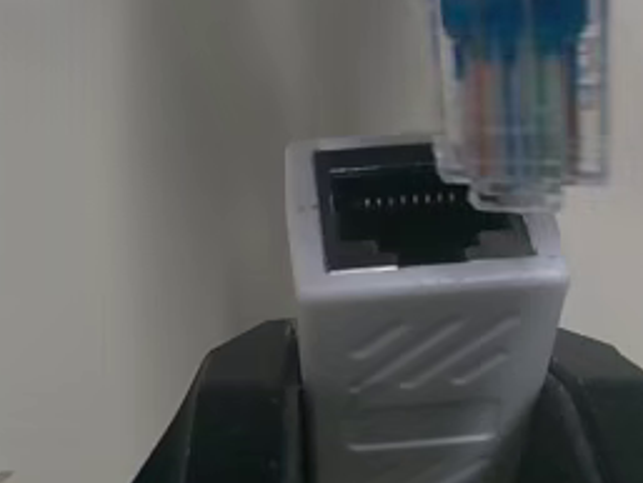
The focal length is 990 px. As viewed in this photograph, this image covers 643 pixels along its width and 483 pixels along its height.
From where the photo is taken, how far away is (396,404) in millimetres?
79

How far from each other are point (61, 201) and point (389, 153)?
53 millimetres

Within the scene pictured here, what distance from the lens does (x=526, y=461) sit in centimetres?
8.5

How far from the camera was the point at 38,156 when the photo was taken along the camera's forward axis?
122 millimetres

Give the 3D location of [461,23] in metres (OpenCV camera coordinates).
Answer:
(0.009, -0.014, 0.062)

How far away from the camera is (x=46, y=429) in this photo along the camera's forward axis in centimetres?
9.9

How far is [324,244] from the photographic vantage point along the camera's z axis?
73 mm

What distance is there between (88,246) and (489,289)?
5.7 centimetres

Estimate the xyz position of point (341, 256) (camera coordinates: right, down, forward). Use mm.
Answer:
(1, 1, 72)

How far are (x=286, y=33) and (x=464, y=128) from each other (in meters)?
0.074

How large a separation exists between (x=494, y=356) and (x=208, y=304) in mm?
41

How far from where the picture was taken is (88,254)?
0.112 m

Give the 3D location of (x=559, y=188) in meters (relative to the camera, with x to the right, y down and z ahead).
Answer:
(0.016, -0.004, 0.066)

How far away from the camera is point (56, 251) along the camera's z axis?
0.113 m

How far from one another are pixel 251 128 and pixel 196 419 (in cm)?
5.7

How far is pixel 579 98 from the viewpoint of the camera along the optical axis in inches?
2.54

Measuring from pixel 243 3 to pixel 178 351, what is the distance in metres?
0.058

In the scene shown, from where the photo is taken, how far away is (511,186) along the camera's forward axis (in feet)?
0.220
